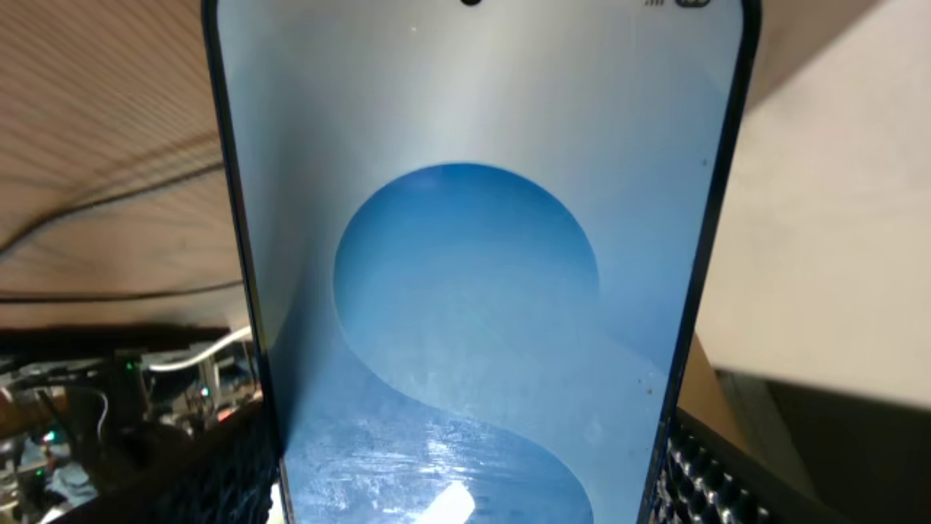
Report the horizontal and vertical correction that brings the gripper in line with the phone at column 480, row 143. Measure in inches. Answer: The offset is 0.1 inches right and 2.3 inches up.
